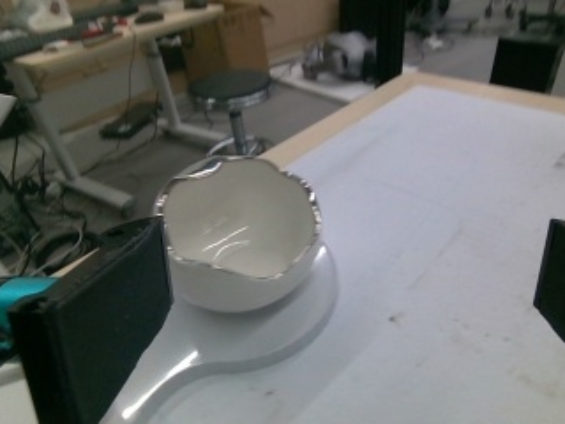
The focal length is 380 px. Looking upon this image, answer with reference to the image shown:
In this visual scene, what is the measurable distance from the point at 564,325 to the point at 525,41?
2256 mm

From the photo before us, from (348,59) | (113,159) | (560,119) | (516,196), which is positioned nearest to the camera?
(516,196)

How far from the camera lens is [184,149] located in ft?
6.788

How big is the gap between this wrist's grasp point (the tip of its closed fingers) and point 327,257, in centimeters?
25.3

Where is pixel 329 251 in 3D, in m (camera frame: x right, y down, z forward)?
(0.046, 0.039, 0.370)

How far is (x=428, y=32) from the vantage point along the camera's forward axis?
3.130m

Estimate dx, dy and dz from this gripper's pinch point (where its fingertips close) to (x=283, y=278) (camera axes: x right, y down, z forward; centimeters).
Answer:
(-1.8, 4.0, 16.5)

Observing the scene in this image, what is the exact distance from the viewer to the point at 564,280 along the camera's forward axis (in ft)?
0.254

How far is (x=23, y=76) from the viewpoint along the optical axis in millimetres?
1414

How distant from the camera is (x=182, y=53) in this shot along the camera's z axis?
7.525 feet

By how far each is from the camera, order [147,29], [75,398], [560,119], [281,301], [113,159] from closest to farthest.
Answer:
1. [75,398]
2. [281,301]
3. [560,119]
4. [147,29]
5. [113,159]

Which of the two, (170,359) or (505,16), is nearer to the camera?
(170,359)

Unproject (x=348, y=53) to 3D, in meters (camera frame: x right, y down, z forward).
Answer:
(0.396, -0.938, 2.246)

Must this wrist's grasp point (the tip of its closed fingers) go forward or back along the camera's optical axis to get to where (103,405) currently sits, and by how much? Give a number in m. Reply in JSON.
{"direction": "back", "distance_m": 0.049}

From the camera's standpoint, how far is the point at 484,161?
19.14 inches

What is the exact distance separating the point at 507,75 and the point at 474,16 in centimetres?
213.0

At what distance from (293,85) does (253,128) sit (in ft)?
1.845

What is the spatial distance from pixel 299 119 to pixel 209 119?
0.561 metres

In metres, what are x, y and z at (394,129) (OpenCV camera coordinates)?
(0.175, -0.127, 0.583)

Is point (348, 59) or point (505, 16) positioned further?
point (505, 16)

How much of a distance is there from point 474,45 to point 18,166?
315.6 centimetres

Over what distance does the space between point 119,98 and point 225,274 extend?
184.9cm

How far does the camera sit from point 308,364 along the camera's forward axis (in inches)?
11.36

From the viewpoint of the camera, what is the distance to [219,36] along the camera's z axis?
2.012 meters

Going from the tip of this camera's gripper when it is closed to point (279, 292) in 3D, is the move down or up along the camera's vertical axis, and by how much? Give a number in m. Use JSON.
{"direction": "down", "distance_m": 0.053}

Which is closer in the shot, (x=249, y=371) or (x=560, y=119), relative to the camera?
(x=249, y=371)

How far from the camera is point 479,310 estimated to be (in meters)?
0.308
